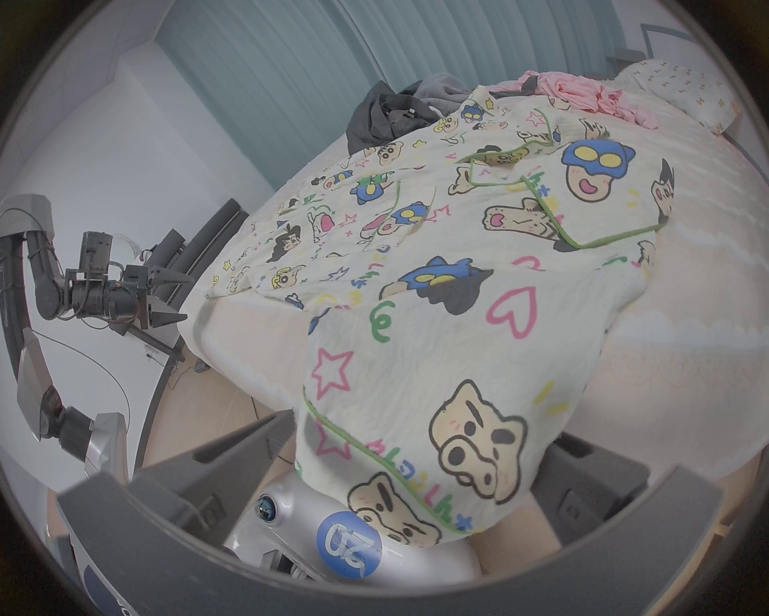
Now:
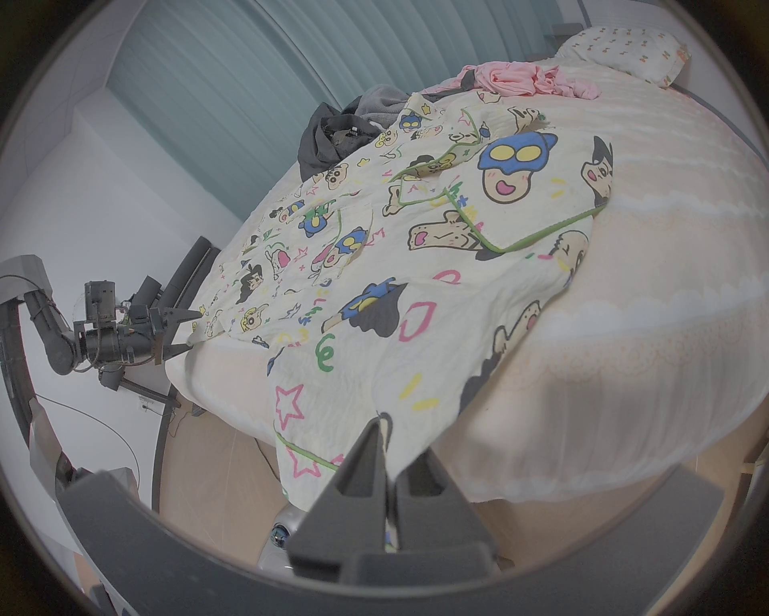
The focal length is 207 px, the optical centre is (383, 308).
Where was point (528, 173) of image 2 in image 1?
[609, 178]
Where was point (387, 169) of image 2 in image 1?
[451, 152]
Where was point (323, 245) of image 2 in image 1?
[376, 214]
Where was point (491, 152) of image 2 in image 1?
[575, 150]
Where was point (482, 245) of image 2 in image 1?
[560, 237]
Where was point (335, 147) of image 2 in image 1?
[390, 125]
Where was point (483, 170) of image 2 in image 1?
[567, 165]
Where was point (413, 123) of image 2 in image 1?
[475, 115]
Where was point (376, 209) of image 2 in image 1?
[440, 187]
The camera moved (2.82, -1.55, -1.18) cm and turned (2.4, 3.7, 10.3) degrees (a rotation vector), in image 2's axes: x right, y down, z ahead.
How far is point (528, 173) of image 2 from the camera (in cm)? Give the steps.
Same point in image 1: (609, 178)
Lens distortion: too large to triangulate
Depth by eye ≈ 9.3 cm
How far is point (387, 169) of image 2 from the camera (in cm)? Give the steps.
Same point in image 1: (451, 152)
Lens distortion: too large to triangulate
Depth by eye ≈ 21.9 cm
